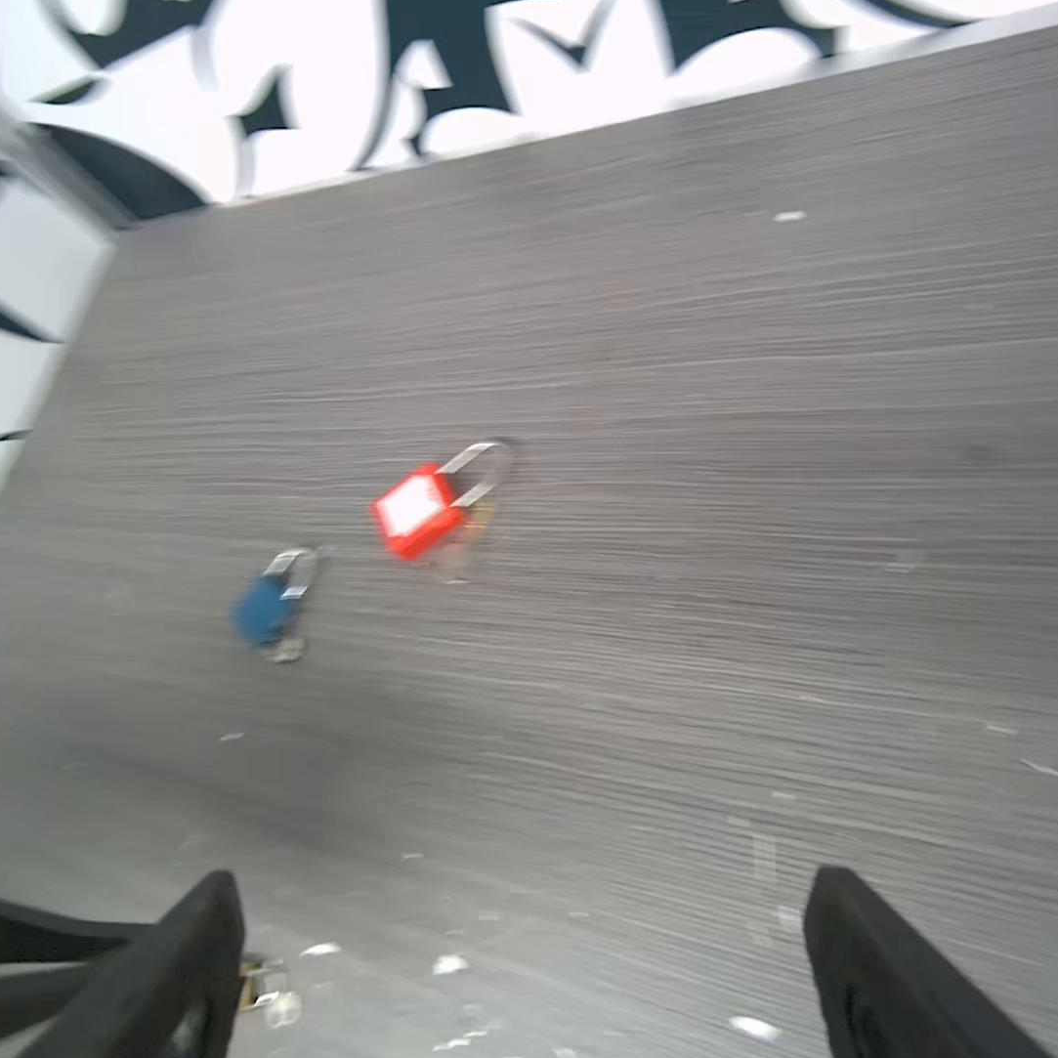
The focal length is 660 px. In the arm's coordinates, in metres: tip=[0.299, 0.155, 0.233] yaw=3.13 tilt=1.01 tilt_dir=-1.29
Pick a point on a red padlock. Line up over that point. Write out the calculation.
Red padlock: at (419, 511)
Spot straight below the gripper: (751, 895)
Offset right in the picture ≈ -0.157 m
Offset up in the picture ≈ 0.192 m
Picture right, in the arm's axes = (cos(yaw), sin(yaw)) = (cos(3.13), sin(3.13)) = (-1.000, 0.012)
Picture up, in the arm's axes = (-sin(yaw), cos(yaw)) = (-0.012, -1.000)
Move = offset right · picture right + offset up · picture up = -0.157 · (-1.000, 0.012) + 0.192 · (-0.012, -1.000) = (0.155, -0.194) m
Goal = tip + move = (0.299, 0.155) + (0.155, -0.194) = (0.454, -0.039) m
Length of the move = √(0.155² + (-0.194)²) = 0.248 m
Lined up already (within 0.02 m)? 0.248 ≥ 0.02, so no
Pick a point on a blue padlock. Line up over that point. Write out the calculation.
Blue padlock: at (270, 605)
Spot straight below the gripper: (751, 895)
Offset right in the picture ≈ -0.270 m
Offset up in the picture ≈ 0.158 m
Picture right, in the arm's axes = (cos(yaw), sin(yaw)) = (cos(3.13), sin(3.13)) = (-1.000, 0.012)
Picture up, in the arm's axes = (-sin(yaw), cos(yaw)) = (-0.012, -1.000)
Move = offset right · picture right + offset up · picture up = -0.270 · (-1.000, 0.012) + 0.158 · (-0.012, -1.000) = (0.268, -0.161) m
Goal = tip + move = (0.299, 0.155) + (0.268, -0.161) = (0.567, -0.006) m
Length of the move = √(0.268² + (-0.161)²) = 0.313 m
Lined up already (within 0.02 m)? 0.313 ≥ 0.02, so no
